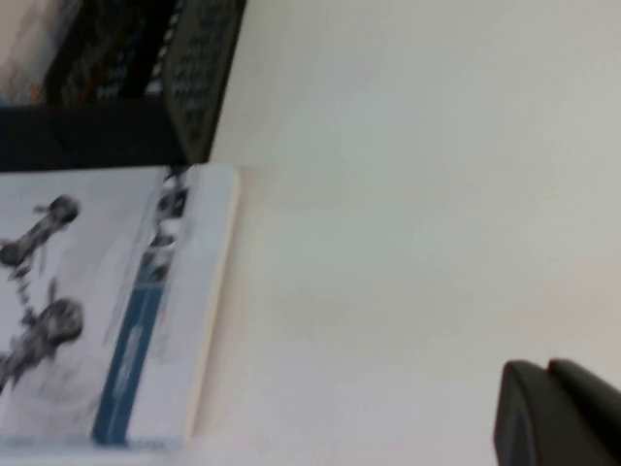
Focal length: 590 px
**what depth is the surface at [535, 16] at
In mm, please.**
Approx. 520 millimetres.

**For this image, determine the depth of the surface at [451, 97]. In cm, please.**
Approx. 48.0 centimetres.

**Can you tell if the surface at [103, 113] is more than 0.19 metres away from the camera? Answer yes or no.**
Yes.

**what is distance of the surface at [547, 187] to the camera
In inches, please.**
Approx. 16.5 inches.

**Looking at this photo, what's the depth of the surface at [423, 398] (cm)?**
Approx. 34.6 centimetres.

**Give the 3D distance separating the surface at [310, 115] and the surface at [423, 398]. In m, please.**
Approx. 0.254 metres.

